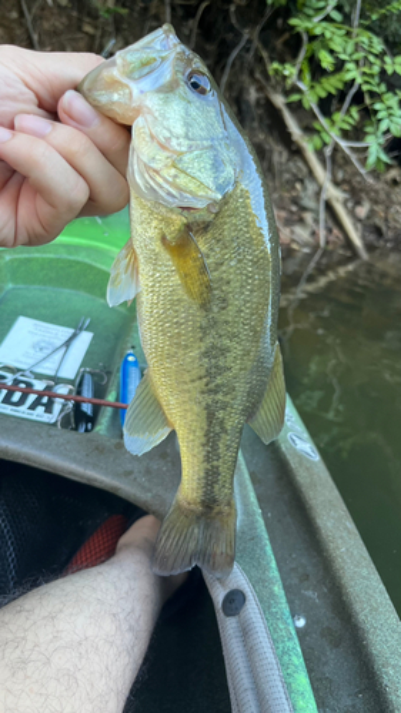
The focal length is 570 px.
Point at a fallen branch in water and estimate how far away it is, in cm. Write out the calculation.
Location: (316, 168)
Opposite edges: (260, 74), (367, 258)
Size in the image = √((367 - 260)² + (258 - 74)²) = 213 px
Physical size ≈ 50.0 cm
Distance from the camera = focal length × physical size / size in the image = 570 × 50.0 / 213 = 133.8 cm
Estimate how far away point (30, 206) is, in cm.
31.2
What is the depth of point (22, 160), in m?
0.266
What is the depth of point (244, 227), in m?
0.286
